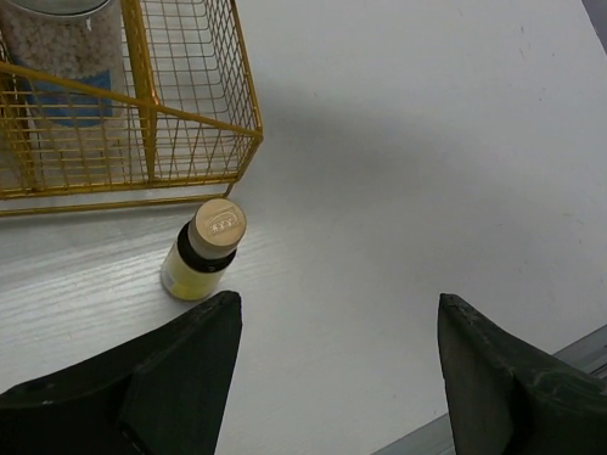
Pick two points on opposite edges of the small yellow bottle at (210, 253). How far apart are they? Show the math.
True span ≈ 3.5 cm
Edges: (178, 236), (230, 263)
Apparent span = √((230 - 178)² + (263 - 236)²) = 59 px
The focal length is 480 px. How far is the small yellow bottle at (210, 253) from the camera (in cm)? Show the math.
Depth = focal length · true span / apparent span = 480 · 3.5 / 59 = 28.5 cm
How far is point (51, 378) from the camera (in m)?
0.080
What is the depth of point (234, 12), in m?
0.333
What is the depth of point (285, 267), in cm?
42.6
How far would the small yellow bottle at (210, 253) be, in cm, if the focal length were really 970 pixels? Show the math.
Depth = focal length · true span / apparent span = 970 · 3.5 / 59 = 57.5 cm
